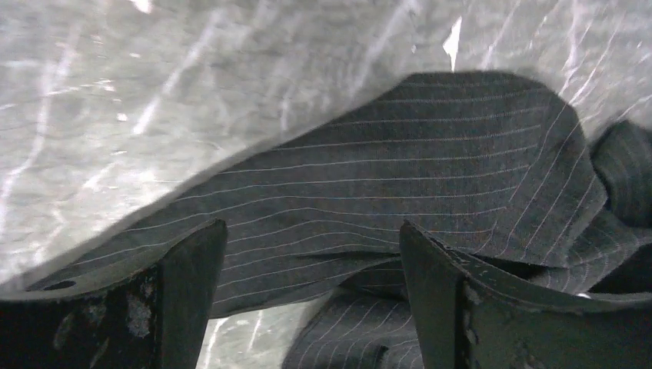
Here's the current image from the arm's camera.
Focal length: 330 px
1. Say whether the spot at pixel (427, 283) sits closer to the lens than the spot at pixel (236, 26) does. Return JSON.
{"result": true}
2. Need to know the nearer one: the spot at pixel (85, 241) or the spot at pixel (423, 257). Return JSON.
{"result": "spot at pixel (423, 257)"}
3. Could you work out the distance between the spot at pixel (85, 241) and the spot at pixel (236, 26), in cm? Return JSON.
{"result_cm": 16.0}
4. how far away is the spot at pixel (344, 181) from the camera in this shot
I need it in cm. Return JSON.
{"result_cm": 20.6}
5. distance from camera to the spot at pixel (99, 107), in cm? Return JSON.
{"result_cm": 17.8}
